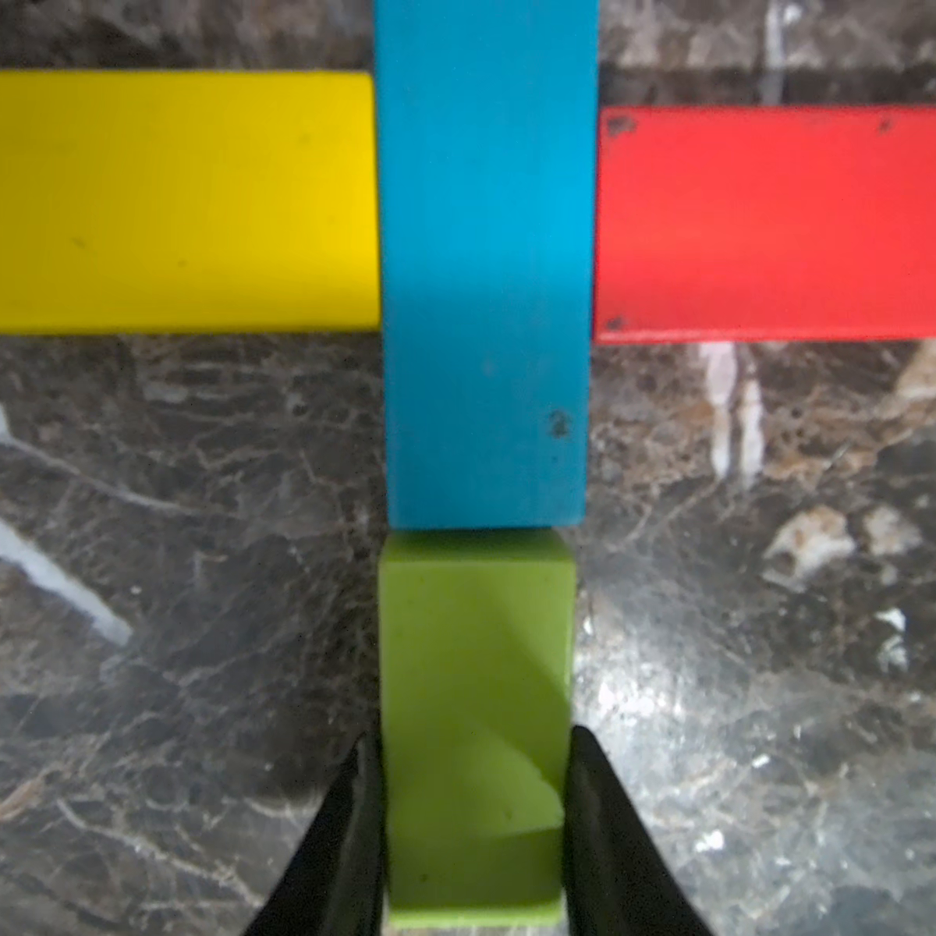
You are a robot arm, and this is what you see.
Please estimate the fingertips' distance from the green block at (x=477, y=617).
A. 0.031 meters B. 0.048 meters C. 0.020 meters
A.
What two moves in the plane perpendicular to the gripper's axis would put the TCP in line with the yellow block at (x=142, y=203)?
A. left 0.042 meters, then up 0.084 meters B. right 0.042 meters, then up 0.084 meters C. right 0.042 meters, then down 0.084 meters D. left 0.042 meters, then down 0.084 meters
A.
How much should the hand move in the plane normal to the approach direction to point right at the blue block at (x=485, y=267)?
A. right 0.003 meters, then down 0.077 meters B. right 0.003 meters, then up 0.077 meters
B.
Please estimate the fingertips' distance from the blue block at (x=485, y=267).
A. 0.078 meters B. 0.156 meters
A.
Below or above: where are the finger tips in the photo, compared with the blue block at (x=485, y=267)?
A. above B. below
B.
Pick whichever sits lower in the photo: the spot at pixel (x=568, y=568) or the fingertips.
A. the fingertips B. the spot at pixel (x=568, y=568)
A.
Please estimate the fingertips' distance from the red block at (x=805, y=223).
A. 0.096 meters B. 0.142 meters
A.
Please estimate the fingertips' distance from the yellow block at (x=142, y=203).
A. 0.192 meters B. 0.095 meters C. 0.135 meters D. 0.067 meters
B.
